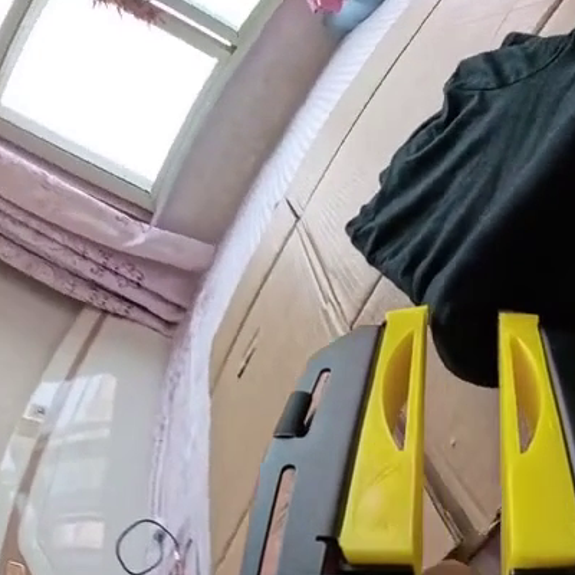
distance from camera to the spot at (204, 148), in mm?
~4505 millimeters
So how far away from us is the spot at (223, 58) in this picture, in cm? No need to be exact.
~456 centimeters
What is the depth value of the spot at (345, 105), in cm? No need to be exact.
~193 centimeters
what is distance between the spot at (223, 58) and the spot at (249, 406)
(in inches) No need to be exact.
~176 inches
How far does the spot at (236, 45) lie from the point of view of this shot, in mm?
~4445 millimeters
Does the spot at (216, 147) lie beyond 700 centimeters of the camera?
no
